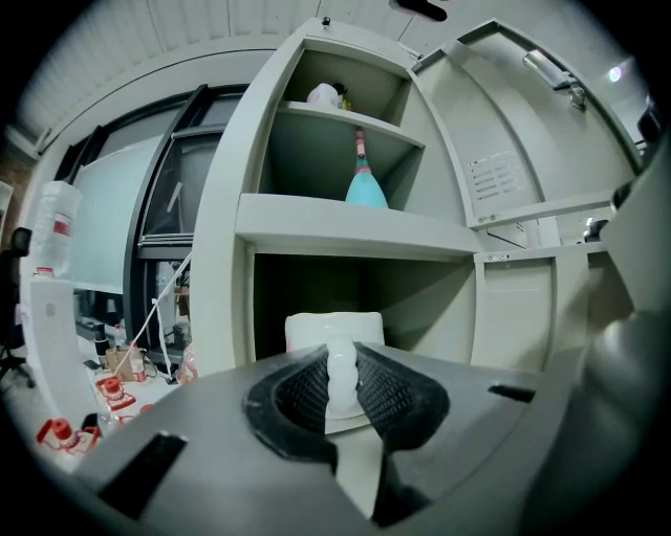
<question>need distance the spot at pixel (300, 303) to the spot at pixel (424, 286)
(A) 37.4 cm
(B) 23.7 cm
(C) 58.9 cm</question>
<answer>A</answer>
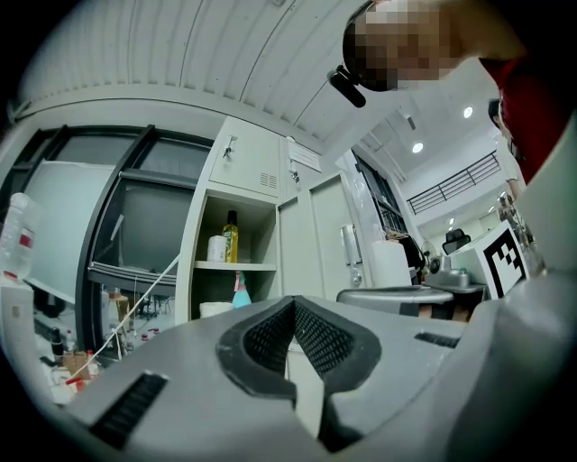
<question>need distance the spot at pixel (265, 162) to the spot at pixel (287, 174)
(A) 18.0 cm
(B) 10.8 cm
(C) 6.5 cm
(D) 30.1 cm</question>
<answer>B</answer>
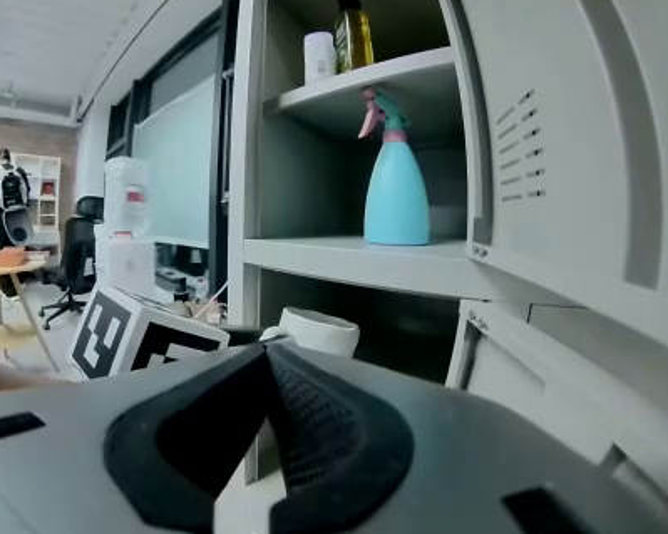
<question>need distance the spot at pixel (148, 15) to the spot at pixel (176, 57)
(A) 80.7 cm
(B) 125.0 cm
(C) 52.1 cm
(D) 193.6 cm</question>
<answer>C</answer>
